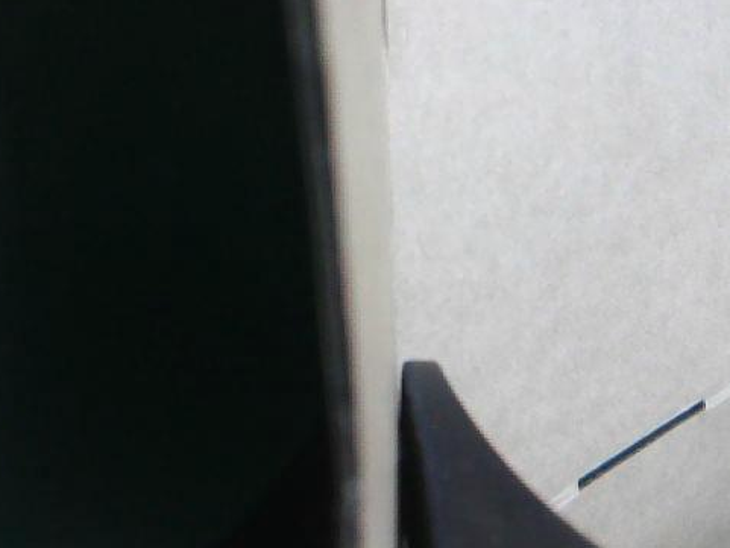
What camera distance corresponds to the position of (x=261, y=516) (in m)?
0.08

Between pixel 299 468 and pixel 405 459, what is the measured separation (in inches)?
0.80

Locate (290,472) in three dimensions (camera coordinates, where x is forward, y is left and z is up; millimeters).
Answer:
(87, 8, -22)

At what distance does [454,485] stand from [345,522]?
0.01 meters

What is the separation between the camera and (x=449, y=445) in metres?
0.09

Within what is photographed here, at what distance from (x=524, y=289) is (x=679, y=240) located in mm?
67

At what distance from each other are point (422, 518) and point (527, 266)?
113mm

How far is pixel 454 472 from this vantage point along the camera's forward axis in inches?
3.34

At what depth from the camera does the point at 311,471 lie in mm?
86

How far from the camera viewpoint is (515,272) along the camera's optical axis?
0.18 meters

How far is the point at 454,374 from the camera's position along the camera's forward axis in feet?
0.59

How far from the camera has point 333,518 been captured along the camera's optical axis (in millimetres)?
77

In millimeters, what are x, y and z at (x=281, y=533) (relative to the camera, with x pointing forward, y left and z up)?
(75, 8, -25)

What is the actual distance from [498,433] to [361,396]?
3.91 inches

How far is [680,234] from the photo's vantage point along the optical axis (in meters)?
0.22

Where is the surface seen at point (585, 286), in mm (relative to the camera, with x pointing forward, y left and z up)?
(201, -59, -3)

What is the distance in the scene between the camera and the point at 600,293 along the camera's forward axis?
206mm
